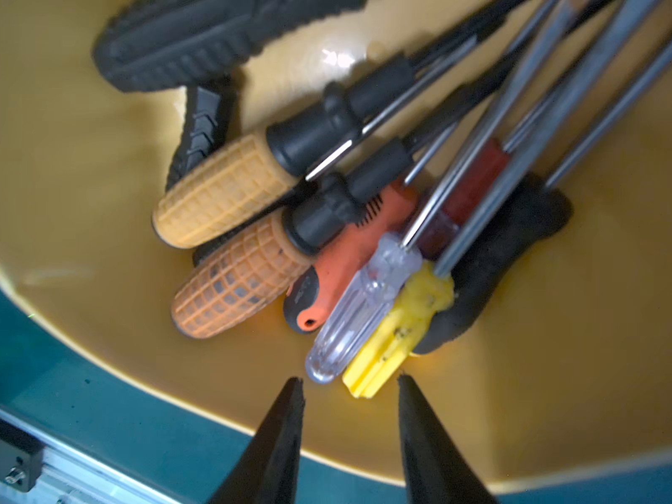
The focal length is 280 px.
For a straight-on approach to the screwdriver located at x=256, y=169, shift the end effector 3.0cm left and 6.6cm up.
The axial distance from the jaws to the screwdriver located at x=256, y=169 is 3.4cm.
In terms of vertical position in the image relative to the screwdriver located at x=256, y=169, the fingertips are further down.
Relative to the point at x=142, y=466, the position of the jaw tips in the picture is higher.
